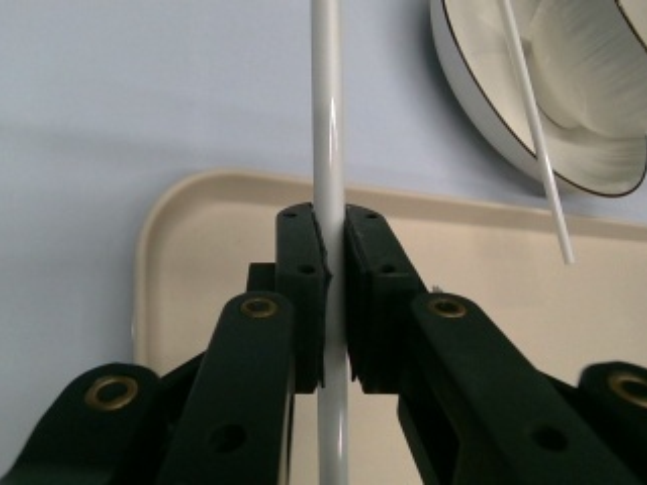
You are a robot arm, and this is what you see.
Tell me how far into the scene the thin white stick at <326, 122> sits, measured from the camera. -> Looks like 10.2 cm.
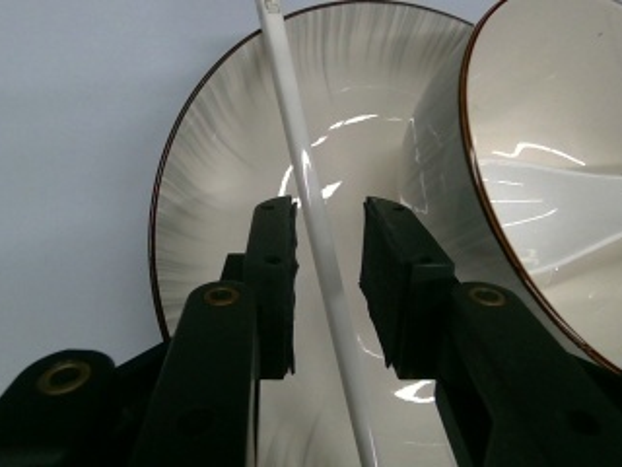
Tell me how far into the scene the point at <109, 65> sits, measured from the camera. -> Looks like 15.2 cm.
